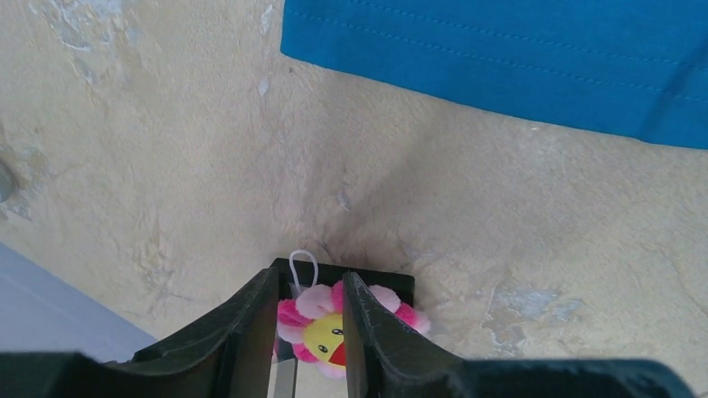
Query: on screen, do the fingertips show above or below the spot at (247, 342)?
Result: The fingertips appear above the spot at (247, 342) in the picture.
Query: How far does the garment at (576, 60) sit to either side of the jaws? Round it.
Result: Roughly 0.07m to the right.
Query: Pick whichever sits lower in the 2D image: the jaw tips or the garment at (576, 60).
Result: In the 2D image, the jaw tips appear lower than the garment at (576, 60).
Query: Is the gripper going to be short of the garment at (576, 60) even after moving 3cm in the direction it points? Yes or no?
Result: No.
